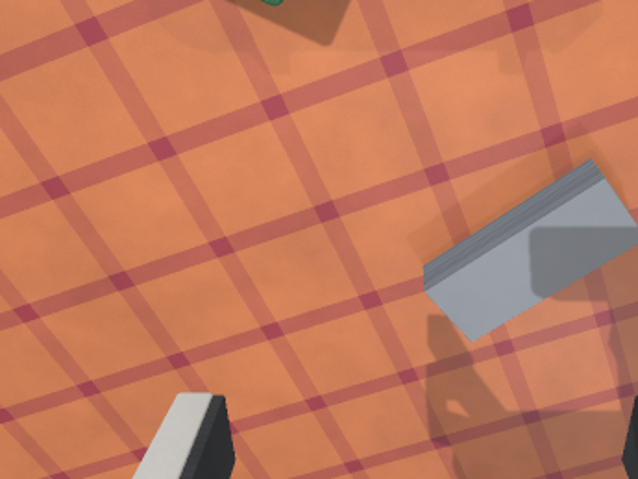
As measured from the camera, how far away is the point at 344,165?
0.28 meters

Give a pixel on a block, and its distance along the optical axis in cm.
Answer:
(531,252), 26.4 cm

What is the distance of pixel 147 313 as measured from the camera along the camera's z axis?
0.34 metres

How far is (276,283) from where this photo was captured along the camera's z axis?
0.32m

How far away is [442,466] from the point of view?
14.91 inches

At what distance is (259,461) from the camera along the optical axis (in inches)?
15.38

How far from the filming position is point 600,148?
0.838 ft
